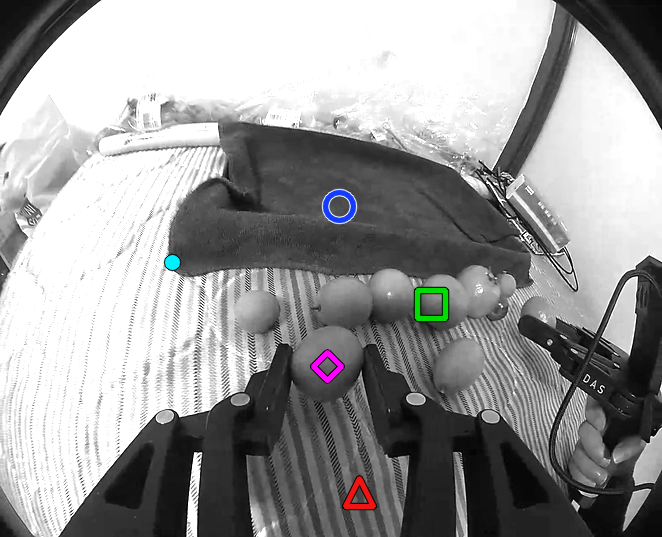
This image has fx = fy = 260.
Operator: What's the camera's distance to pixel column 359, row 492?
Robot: approx. 3.8 inches
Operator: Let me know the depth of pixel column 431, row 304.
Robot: approx. 6.5 inches
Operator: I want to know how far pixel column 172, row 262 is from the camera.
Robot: approx. 5.8 inches
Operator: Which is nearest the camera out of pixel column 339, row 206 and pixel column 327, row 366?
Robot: pixel column 327, row 366
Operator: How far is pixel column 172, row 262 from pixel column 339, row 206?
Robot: approx. 6.3 inches
